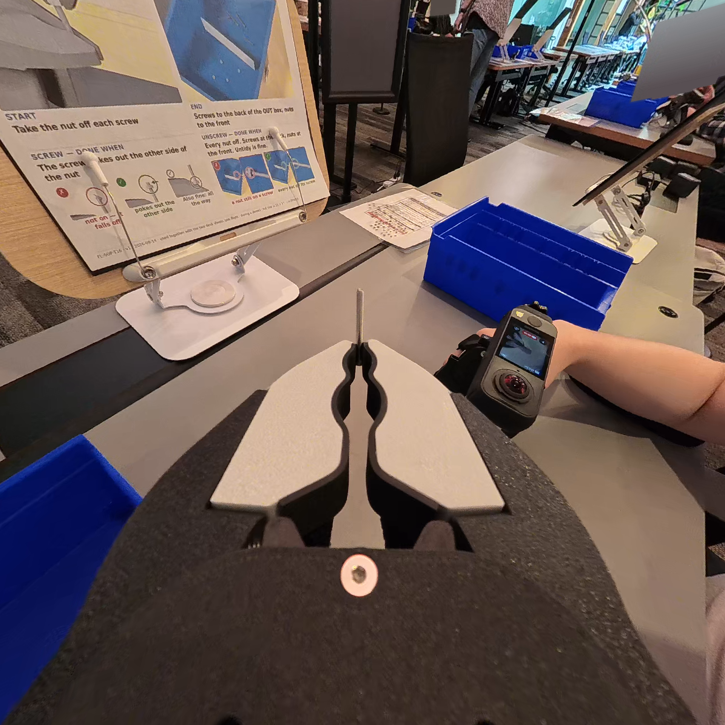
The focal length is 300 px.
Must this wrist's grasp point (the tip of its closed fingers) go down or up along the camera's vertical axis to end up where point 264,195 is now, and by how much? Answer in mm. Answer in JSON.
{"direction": "up", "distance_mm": 185}

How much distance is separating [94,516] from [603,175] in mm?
1778

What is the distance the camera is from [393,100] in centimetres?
87.4

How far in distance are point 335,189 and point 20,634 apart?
9.005 feet

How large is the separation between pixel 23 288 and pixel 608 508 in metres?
2.187

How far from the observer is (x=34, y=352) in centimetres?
37.3

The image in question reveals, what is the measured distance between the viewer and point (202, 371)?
0.384 m

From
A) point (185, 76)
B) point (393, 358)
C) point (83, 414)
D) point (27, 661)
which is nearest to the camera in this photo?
point (393, 358)

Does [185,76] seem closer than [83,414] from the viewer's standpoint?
Yes

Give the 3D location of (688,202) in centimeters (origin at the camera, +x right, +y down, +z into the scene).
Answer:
(123.5, -60.6, 115.3)

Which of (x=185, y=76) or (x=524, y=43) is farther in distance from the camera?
(x=524, y=43)

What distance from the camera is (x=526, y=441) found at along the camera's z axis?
0.380 metres

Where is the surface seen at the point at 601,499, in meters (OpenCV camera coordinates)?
(0.271, 0.155, 0.345)

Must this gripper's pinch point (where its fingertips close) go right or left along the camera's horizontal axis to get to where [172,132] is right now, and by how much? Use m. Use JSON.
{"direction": "left", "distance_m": 0.172}

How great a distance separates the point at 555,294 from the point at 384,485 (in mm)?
459

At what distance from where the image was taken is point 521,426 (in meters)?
0.199

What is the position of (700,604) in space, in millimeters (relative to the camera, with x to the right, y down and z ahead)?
(322, 231, 290)

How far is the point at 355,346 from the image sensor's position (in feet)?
0.427

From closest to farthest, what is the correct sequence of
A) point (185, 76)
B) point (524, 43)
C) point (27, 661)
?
point (27, 661) → point (185, 76) → point (524, 43)

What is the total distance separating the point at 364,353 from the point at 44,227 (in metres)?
0.293

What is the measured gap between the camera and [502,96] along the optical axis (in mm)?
4587

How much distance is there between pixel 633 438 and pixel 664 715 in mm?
488

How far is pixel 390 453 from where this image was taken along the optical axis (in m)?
0.076

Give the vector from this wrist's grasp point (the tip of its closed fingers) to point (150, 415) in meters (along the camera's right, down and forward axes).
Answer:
(-0.237, 0.067, 0.196)

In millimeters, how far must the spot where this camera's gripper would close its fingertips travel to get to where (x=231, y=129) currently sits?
315

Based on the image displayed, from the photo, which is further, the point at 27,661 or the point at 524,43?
the point at 524,43

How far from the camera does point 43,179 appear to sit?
0.229 metres
